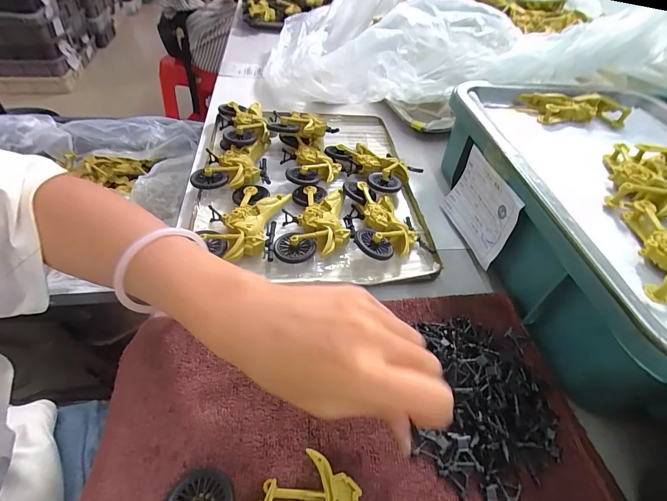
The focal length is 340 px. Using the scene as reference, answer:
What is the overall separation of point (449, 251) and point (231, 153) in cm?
26.8

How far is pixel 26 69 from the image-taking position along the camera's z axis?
1879mm

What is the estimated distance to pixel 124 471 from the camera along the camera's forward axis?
0.202 m

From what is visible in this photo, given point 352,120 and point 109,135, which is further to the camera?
point 109,135

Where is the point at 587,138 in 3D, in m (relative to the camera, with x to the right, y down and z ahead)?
(0.266, -0.117, 0.354)

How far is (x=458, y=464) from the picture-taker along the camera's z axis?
21.4cm

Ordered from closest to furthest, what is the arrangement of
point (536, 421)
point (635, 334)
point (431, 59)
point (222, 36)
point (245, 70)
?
point (635, 334), point (536, 421), point (431, 59), point (245, 70), point (222, 36)

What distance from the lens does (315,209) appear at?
1.109ft

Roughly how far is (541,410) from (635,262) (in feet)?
0.404

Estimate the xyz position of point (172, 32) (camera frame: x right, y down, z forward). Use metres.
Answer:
(-0.606, -0.821, 1.276)

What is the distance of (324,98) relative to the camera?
506mm

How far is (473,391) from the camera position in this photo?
232 mm

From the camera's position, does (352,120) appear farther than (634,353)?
Yes

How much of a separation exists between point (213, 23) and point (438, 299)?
136.7 centimetres

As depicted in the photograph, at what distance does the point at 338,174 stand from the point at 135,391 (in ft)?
0.949

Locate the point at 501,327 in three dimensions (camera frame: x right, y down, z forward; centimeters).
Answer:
(14.4, 6.5, 28.8)

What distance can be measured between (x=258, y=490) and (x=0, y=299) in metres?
0.241

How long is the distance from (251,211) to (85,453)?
27.6 centimetres

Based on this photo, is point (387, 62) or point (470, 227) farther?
point (387, 62)

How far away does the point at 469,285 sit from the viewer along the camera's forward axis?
31.8 centimetres

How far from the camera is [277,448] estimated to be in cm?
21.7

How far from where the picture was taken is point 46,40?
1.946 metres

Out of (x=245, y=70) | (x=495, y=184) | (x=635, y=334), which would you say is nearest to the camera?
(x=635, y=334)
